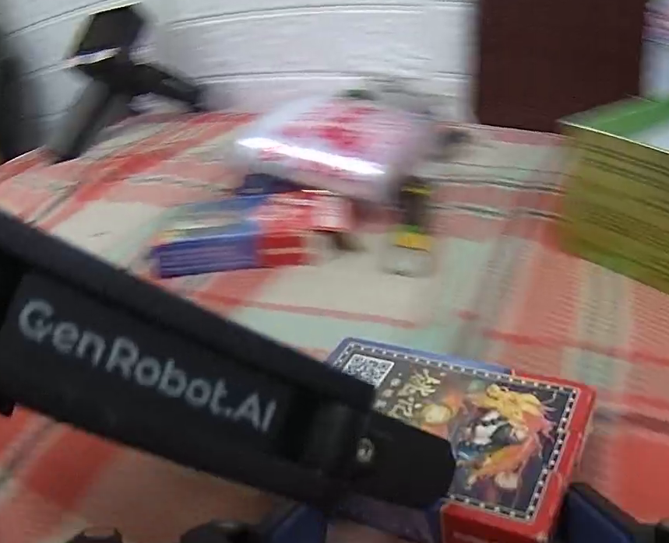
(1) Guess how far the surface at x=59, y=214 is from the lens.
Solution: About 0.41 metres
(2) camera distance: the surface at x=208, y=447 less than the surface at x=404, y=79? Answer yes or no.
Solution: Yes
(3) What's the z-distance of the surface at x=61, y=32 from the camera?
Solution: About 0.74 metres
